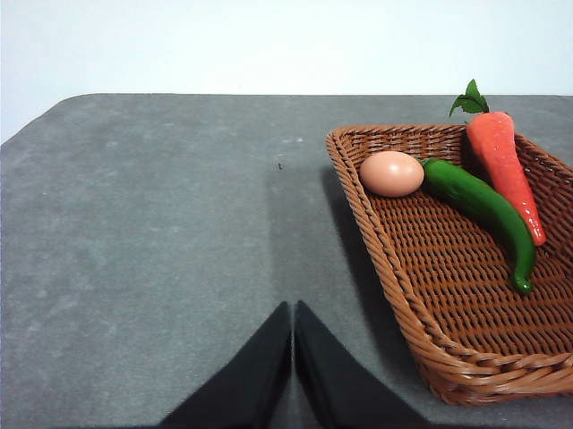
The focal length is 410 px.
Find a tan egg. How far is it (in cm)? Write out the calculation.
Location: (391, 173)
Opposite edges: (391, 151), (391, 197)
Span in pixels = 197 - 151 = 46 px
Actual span: about 4.4 cm
Depth = focal length * actual span / span in pixels = 410 * 4.4 / 46 = 39.2 cm
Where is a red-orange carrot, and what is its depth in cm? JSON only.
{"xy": [506, 165], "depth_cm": 36.5}
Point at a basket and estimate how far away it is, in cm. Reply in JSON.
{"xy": [448, 295], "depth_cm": 28.5}
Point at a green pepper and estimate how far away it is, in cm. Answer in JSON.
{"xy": [483, 210], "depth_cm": 34.8}
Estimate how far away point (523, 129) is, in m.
0.603
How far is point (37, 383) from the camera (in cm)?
23.3
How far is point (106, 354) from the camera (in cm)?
25.1
